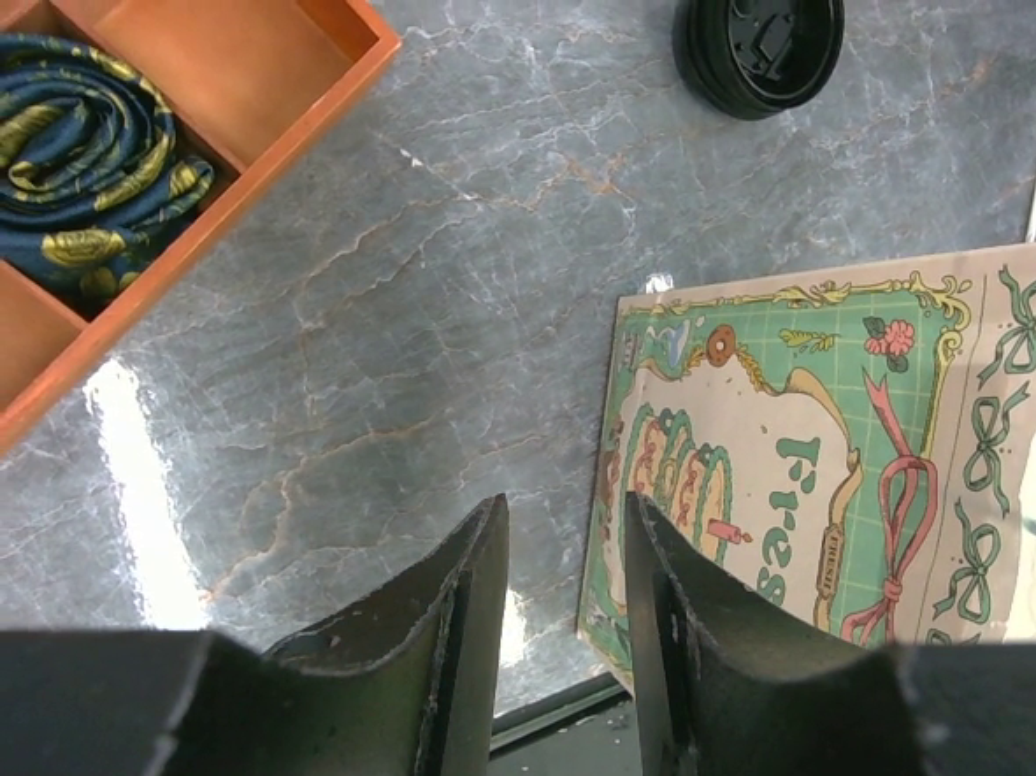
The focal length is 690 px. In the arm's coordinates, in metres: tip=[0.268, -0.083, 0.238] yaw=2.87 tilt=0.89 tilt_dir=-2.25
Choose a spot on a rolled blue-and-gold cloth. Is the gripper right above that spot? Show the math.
Rolled blue-and-gold cloth: at (90, 165)
Where the gripper would land: (376, 428)
Error right in the picture ≈ -0.108 m
Error up in the picture ≈ 0.105 m
Picture right, in the arm's axes = (cos(yaw), sin(yaw)) = (cos(2.87), sin(2.87)) = (-0.963, 0.268)
Picture up, in the arm's axes = (-sin(yaw), cos(yaw)) = (-0.268, -0.963)
Move = error right × picture right + error up × picture up = -0.108 × (-0.963, 0.268) + 0.105 × (-0.268, -0.963) = (0.076, -0.130) m
Target = tip + move = (0.268, -0.083) + (0.076, -0.130) = (0.344, -0.213) m
Length of the move = √(0.076² + (-0.130)²) = 0.151 m
Lined up (within 0.02 m)? 0.151 ≥ 0.02, so no
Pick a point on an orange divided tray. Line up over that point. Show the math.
Orange divided tray: at (280, 64)
Where the gripper would land: (376, 428)
Error right in the picture ≈ -0.041 m
Error up in the picture ≈ 0.172 m
Picture right, in the arm's axes = (cos(yaw), sin(yaw)) = (cos(2.87), sin(2.87)) = (-0.963, 0.268)
Picture up, in the arm's axes = (-sin(yaw), cos(yaw)) = (-0.268, -0.963)
Move = error right × picture right + error up × picture up = -0.041 × (-0.963, 0.268) + 0.172 × (-0.268, -0.963) = (-0.007, -0.177) m
Target = tip + move = (0.268, -0.083) + (-0.007, -0.177) = (0.261, -0.260) m
Length of the move = √((-0.007)² + (-0.177)²) = 0.177 m
Lined up already (within 0.02 m)? 0.177 ≥ 0.02, so no
